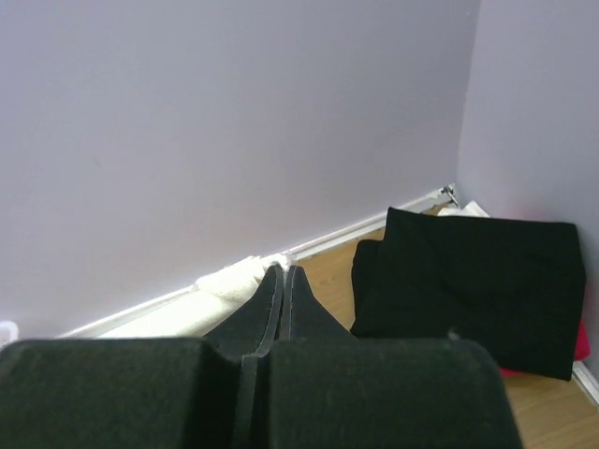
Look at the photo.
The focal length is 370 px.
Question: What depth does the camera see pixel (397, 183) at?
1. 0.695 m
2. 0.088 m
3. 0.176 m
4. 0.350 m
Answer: 1.

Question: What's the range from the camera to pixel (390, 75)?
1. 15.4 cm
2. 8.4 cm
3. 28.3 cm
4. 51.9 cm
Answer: 4.

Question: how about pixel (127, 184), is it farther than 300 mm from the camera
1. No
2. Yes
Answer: 2.

